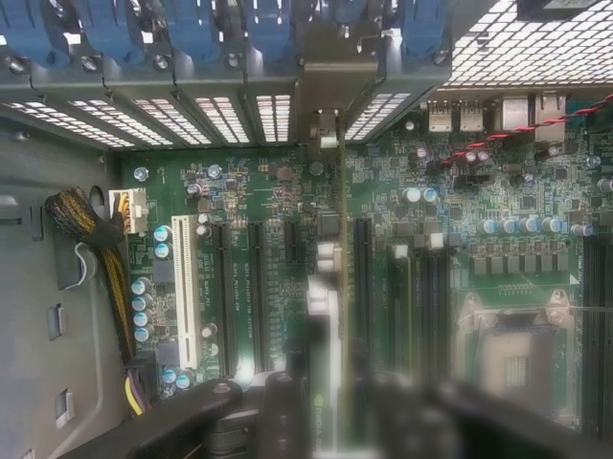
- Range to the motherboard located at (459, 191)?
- 22.7 centimeters
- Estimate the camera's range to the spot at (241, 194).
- 22.0 centimeters
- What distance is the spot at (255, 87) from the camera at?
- 11.6 centimeters
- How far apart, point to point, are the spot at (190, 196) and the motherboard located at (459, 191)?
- 15.9 centimeters
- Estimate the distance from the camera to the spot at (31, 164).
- 14.8 centimeters
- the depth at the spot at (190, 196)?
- 21.4 centimeters
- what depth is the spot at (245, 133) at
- 18.1 centimeters
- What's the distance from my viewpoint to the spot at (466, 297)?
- 23.0 centimeters
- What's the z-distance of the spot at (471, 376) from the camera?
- 22.9 centimeters
